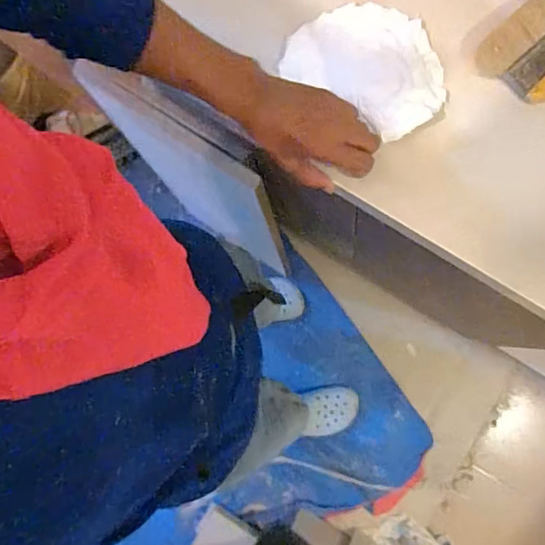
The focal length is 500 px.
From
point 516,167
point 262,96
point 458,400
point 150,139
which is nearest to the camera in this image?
point 262,96

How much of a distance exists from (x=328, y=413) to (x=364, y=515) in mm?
270

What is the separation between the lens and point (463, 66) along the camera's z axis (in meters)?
0.53

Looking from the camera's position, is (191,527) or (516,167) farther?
(191,527)

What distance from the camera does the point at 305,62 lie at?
0.56m

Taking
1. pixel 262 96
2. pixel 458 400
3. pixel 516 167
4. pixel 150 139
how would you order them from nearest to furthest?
pixel 262 96
pixel 516 167
pixel 150 139
pixel 458 400

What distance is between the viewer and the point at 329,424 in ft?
4.40

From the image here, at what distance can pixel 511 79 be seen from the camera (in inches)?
20.57

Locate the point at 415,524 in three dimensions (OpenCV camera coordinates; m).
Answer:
(0.388, 0.662, 1.333)

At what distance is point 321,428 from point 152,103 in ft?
3.04

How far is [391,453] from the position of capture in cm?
131.8

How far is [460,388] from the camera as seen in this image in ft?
4.24

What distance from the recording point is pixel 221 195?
39.44 inches

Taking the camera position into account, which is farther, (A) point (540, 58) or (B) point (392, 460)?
(B) point (392, 460)

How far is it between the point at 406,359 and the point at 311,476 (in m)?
0.40

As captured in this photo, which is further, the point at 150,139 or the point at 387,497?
the point at 387,497

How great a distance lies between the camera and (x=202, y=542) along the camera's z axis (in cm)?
133.2

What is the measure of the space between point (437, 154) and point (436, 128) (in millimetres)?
30

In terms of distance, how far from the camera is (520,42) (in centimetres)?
51.7

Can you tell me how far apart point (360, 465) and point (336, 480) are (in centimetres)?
7.3

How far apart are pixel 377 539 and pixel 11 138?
138.1cm

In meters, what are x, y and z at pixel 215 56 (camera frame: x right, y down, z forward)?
(-0.050, -0.202, 0.464)

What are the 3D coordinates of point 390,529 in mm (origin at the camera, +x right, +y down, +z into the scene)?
(318, 666, 1330)
